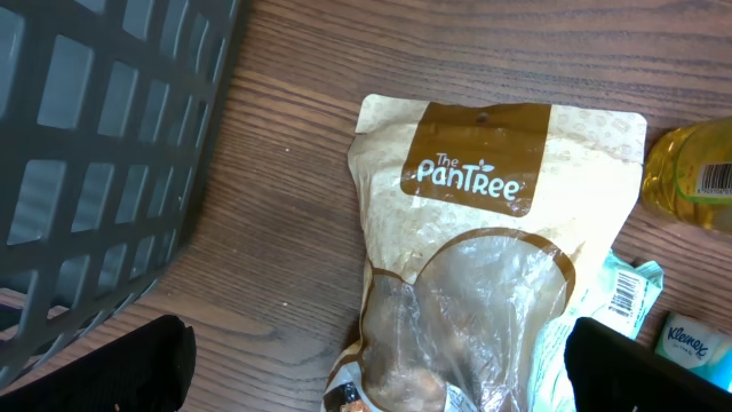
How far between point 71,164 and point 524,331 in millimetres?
199

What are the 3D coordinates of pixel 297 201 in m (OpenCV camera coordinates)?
(-0.047, -0.003, 0.251)

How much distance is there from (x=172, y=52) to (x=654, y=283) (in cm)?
28.1

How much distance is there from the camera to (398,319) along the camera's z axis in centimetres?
19.9

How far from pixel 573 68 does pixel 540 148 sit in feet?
0.273

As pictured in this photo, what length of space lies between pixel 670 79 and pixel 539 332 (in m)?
0.180

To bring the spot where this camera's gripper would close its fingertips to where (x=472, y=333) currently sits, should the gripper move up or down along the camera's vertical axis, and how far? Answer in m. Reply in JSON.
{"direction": "down", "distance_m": 0.030}

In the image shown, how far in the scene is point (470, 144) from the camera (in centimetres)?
20.0

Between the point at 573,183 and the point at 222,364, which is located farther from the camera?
the point at 222,364

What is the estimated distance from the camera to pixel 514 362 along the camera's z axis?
181mm

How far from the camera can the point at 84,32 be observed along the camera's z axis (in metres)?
0.108

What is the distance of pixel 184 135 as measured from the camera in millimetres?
186

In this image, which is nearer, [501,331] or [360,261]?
[501,331]

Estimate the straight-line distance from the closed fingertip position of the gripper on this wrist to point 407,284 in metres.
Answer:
0.104

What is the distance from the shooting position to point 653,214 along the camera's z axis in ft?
0.765

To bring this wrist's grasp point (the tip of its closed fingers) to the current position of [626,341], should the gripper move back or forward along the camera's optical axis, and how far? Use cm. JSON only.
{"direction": "back", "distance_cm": 1.8}

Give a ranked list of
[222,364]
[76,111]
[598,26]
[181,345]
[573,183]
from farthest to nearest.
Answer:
1. [222,364]
2. [598,26]
3. [573,183]
4. [76,111]
5. [181,345]

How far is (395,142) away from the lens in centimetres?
21.7

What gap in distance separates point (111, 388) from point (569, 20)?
0.925 ft

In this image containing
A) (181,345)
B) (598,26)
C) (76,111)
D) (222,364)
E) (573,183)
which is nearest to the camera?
(181,345)

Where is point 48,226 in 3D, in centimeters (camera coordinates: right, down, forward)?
(-10.0, 0.6, 11.6)

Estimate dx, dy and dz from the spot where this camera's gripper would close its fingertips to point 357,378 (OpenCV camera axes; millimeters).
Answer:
(-5, 71, 131)

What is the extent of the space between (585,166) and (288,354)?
0.712 feet

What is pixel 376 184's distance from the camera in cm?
21.3

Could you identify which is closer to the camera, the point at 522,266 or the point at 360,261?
the point at 522,266

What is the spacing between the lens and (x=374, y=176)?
21.4 cm

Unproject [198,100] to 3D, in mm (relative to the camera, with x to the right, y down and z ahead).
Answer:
(-87, -55, 190)
